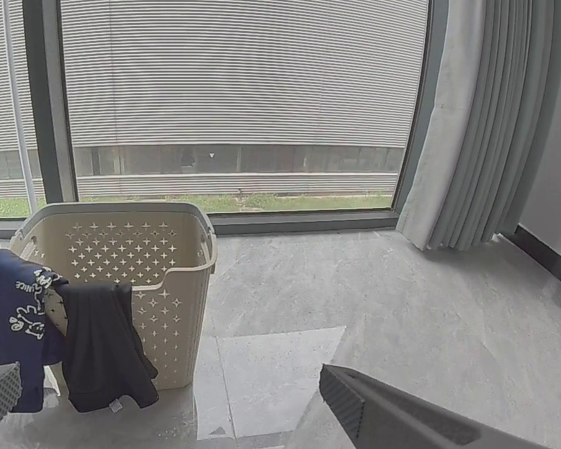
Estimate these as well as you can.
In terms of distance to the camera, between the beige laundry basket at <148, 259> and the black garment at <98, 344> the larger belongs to the beige laundry basket.
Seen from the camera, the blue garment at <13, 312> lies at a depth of 378 mm.
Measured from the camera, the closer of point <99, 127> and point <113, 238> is point <113, 238>.
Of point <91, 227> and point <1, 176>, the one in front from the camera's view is point <91, 227>.
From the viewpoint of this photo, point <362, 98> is 1305 mm away.
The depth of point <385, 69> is 1280 mm.
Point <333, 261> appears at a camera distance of 1250 mm.
